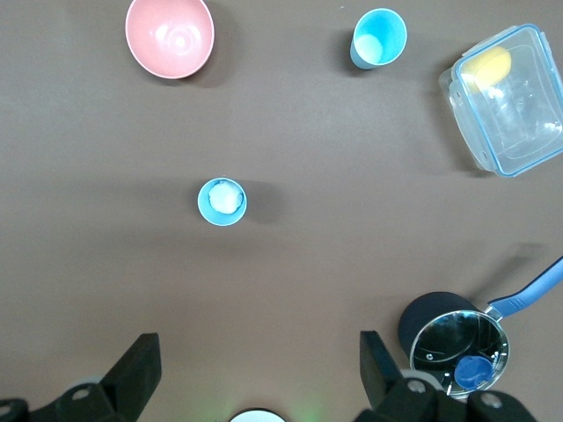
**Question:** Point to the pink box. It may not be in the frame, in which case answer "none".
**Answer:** none

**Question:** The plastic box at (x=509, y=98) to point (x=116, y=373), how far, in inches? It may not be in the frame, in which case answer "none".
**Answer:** 24.6

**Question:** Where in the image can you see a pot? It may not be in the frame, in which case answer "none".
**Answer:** (x=449, y=343)

